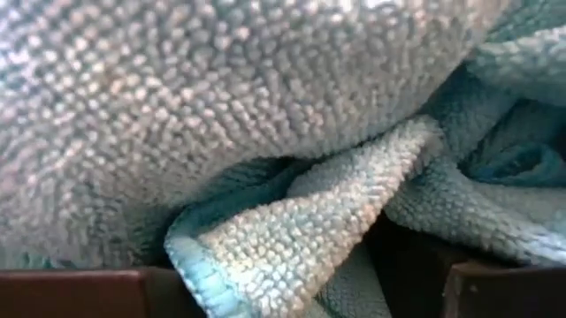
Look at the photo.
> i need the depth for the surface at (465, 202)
63 millimeters
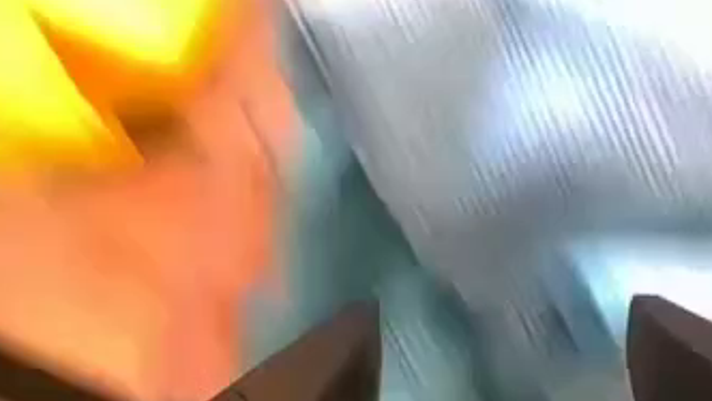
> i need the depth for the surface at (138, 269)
252 millimeters
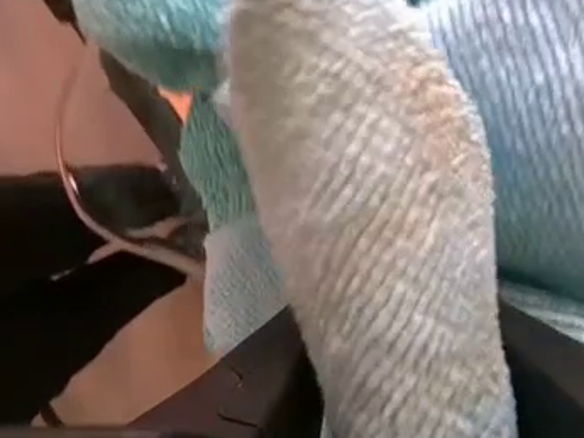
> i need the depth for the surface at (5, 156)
1621 millimeters
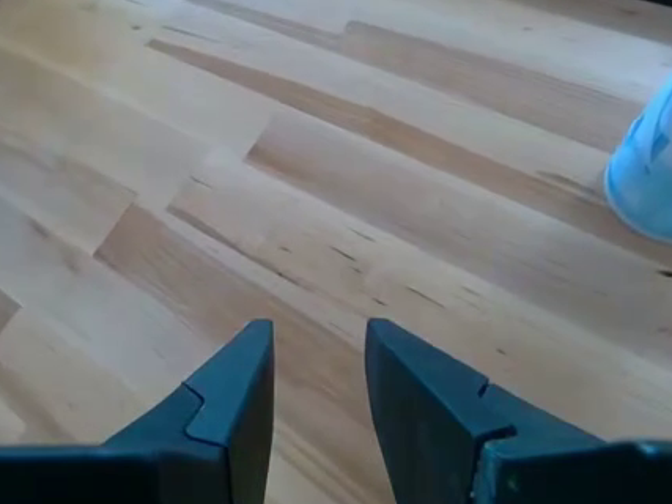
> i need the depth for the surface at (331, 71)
303 millimeters
